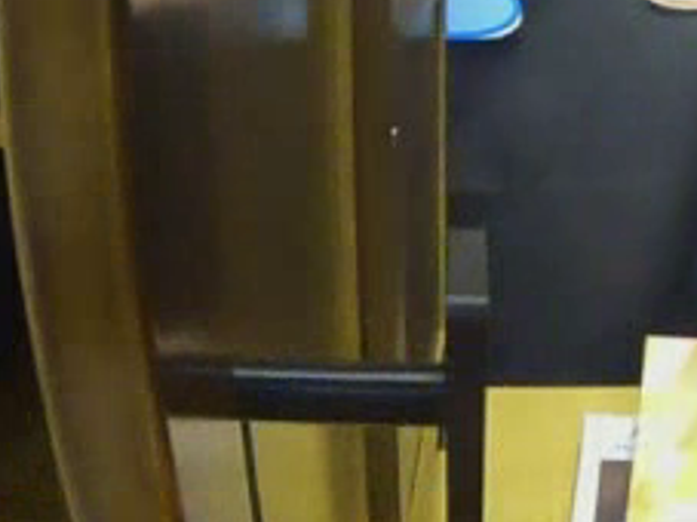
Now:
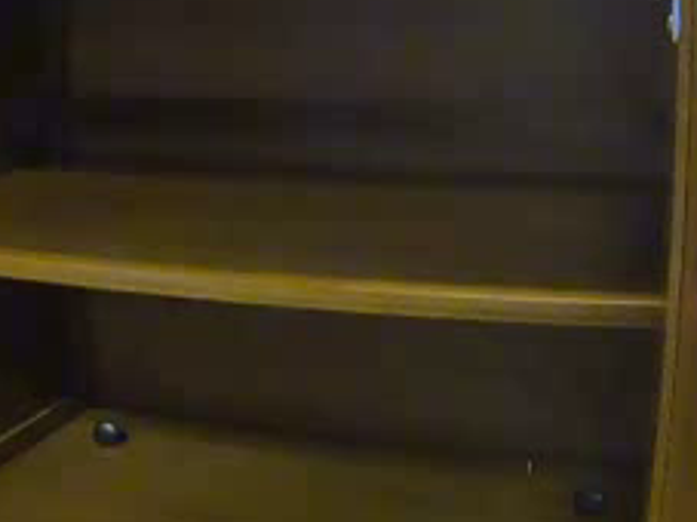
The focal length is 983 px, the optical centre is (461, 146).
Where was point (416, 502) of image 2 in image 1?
hidden
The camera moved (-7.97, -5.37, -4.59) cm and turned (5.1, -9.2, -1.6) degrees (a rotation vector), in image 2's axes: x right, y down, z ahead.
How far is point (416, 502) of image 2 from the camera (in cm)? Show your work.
In image 1: hidden, so can't triangulate
Depth by eye ≈ 70.7 cm
